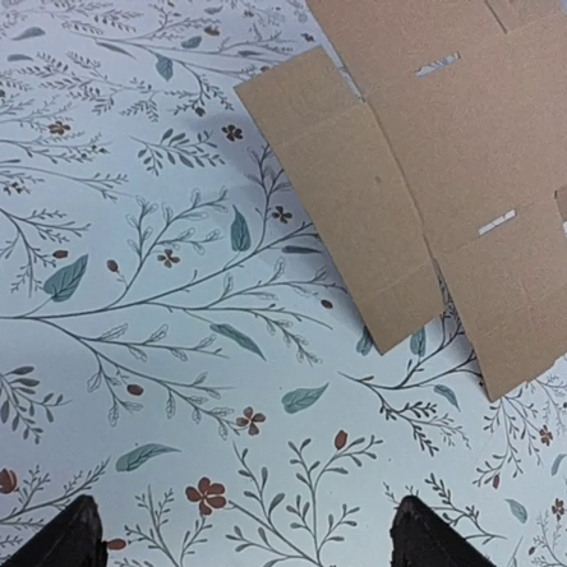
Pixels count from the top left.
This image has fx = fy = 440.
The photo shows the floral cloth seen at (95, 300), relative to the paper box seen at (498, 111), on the left.
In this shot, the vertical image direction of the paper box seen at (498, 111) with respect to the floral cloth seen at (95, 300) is up.
